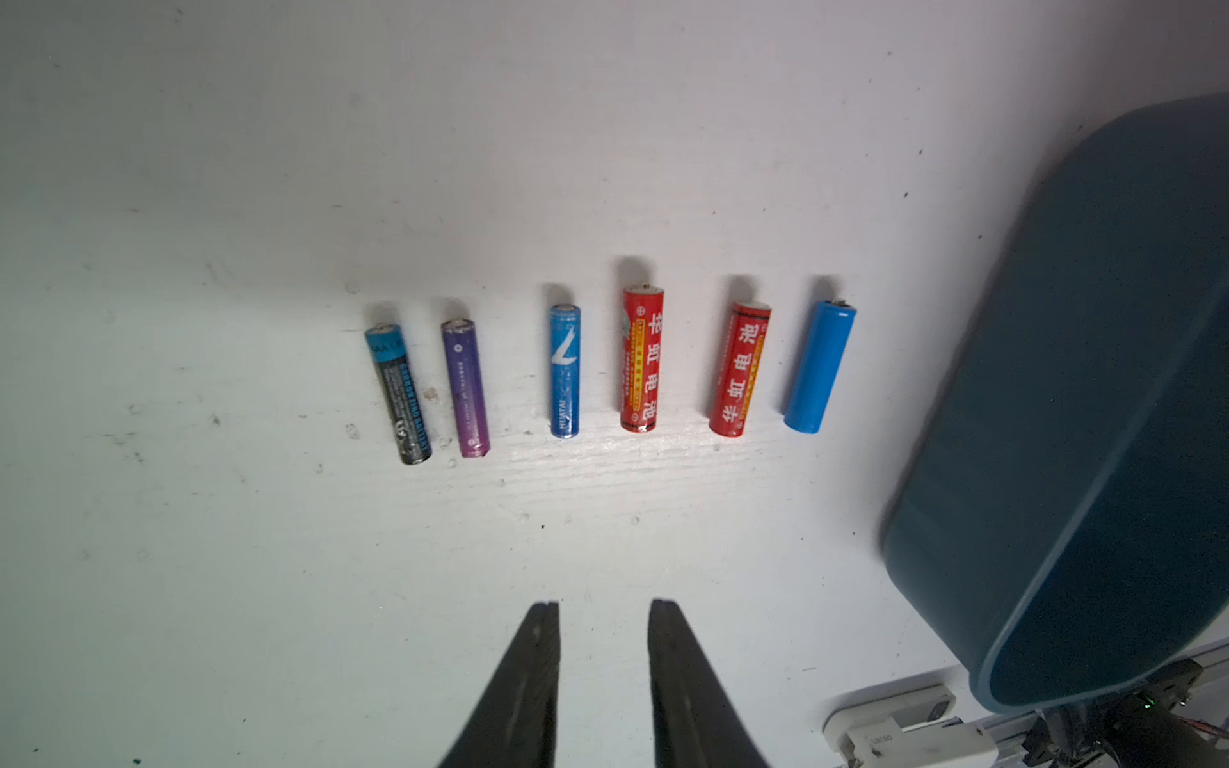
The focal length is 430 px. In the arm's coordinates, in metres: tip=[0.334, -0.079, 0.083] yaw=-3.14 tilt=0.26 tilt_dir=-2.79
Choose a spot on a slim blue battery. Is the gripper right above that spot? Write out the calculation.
Slim blue battery: at (386, 342)
Going straight down, the gripper lands at: (562, 447)
Offset right in the picture ≈ -0.051 m
Offset up in the picture ≈ 0.045 m
Picture right, in the arm's axes = (cos(yaw), sin(yaw)) = (cos(-3.14), sin(-3.14)) = (-1.000, -0.002)
Picture up, in the arm's axes = (-sin(yaw), cos(yaw)) = (0.002, -1.000)
Move = offset right × picture right + offset up × picture up = -0.051 × (-1.000, -0.002) + 0.045 × (0.002, -1.000) = (0.051, -0.045) m
Goal = tip + move = (0.334, -0.079) + (0.051, -0.045) = (0.385, -0.124) m
Distance to move = √(0.051² + (-0.045)²) = 0.068 m
Lined up (within 0.02 m)? 0.068 ≥ 0.02, so no
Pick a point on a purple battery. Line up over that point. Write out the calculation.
Purple battery: at (458, 329)
Going straight down, the gripper lands at: (562, 447)
Offset right in the picture ≈ -0.030 m
Offset up in the picture ≈ 0.048 m
Picture right, in the arm's axes = (cos(yaw), sin(yaw)) = (cos(-3.14), sin(-3.14)) = (-1.000, -0.002)
Picture up, in the arm's axes = (-sin(yaw), cos(yaw)) = (0.002, -1.000)
Move = offset right × picture right + offset up × picture up = -0.030 × (-1.000, -0.002) + 0.048 × (0.002, -1.000) = (0.030, -0.048) m
Goal = tip + move = (0.334, -0.079) + (0.030, -0.048) = (0.364, -0.127) m
Distance to move = √(0.030² + (-0.048)²) = 0.057 m
Lined up to begin with (within 0.02 m)? 0.057 ≥ 0.02, so no
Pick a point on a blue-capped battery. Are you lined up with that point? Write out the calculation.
Blue-capped battery: at (834, 313)
Going straight down, the gripper lands at: (562, 447)
Offset right in the picture ≈ 0.100 m
Offset up in the picture ≈ 0.046 m
Picture right, in the arm's axes = (cos(yaw), sin(yaw)) = (cos(-3.14), sin(-3.14)) = (-1.000, -0.002)
Picture up, in the arm's axes = (-sin(yaw), cos(yaw)) = (0.002, -1.000)
Move = offset right × picture right + offset up × picture up = 0.100 × (-1.000, -0.002) + 0.046 × (0.002, -1.000) = (-0.100, -0.046) m
Goal = tip + move = (0.334, -0.079) + (-0.100, -0.046) = (0.234, -0.125) m
Distance to move = √((-0.100)² + (-0.046)²) = 0.110 m
Lined up (within 0.02 m)? 0.110 ≥ 0.02, so no
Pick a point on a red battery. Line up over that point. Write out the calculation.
Red battery: at (749, 315)
Going straight down, the gripper lands at: (562, 447)
Offset right in the picture ≈ 0.065 m
Offset up in the picture ≈ 0.047 m
Picture right, in the arm's axes = (cos(yaw), sin(yaw)) = (cos(-3.14), sin(-3.14)) = (-1.000, -0.002)
Picture up, in the arm's axes = (-sin(yaw), cos(yaw)) = (0.002, -1.000)
Move = offset right × picture right + offset up × picture up = 0.065 × (-1.000, -0.002) + 0.047 × (0.002, -1.000) = (-0.065, -0.047) m
Goal = tip + move = (0.334, -0.079) + (-0.065, -0.047) = (0.269, -0.126) m
Distance to move = √((-0.065)² + (-0.047)²) = 0.080 m
Lined up to begin with (within 0.02 m)? 0.080 ≥ 0.02, so no
